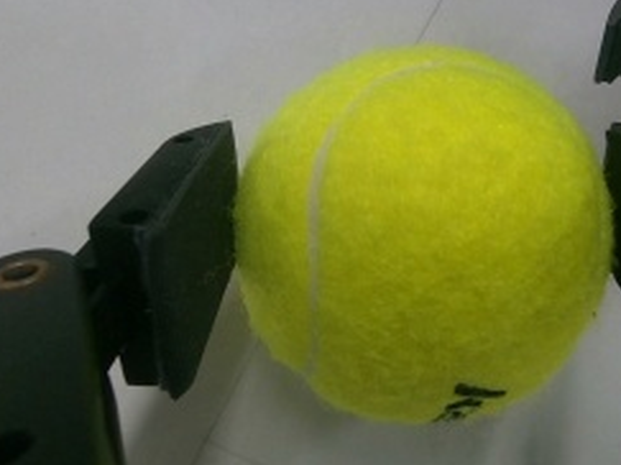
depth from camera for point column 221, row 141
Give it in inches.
4

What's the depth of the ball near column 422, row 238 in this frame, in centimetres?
7

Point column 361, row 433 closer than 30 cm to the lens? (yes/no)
yes

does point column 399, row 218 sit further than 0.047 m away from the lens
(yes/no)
yes

